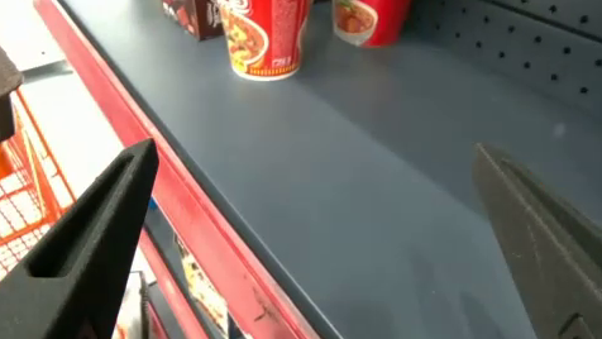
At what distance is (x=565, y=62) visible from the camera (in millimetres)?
378

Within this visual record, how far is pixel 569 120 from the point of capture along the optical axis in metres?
0.356

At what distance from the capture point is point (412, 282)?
0.794ft

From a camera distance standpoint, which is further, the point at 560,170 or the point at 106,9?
the point at 106,9

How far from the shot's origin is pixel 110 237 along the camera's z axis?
8.8 centimetres

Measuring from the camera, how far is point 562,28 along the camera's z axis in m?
0.374

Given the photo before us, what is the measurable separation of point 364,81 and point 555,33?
0.175 m

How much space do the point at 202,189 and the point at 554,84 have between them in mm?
338

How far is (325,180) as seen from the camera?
29.7 centimetres

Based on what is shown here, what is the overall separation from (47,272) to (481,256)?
241 millimetres

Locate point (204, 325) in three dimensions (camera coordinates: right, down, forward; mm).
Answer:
(-140, 226, 590)

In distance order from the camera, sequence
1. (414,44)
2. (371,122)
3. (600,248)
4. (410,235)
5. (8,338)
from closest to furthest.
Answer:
(8,338)
(600,248)
(410,235)
(371,122)
(414,44)

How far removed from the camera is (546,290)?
0.296 ft

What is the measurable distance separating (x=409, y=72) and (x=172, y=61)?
23.6 centimetres

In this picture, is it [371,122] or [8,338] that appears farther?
[371,122]

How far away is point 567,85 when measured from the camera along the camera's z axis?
15.13 inches

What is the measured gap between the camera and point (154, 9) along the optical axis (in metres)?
0.496

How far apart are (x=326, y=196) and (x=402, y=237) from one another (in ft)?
0.188

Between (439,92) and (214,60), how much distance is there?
0.221 metres

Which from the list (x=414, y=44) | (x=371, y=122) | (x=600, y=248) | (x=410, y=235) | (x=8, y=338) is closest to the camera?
(x=8, y=338)

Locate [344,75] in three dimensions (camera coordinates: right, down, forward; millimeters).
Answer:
(42, -91, 400)

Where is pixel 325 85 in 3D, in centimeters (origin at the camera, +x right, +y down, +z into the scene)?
(2.3, -7.8, 38.6)

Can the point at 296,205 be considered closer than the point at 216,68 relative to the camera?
Yes
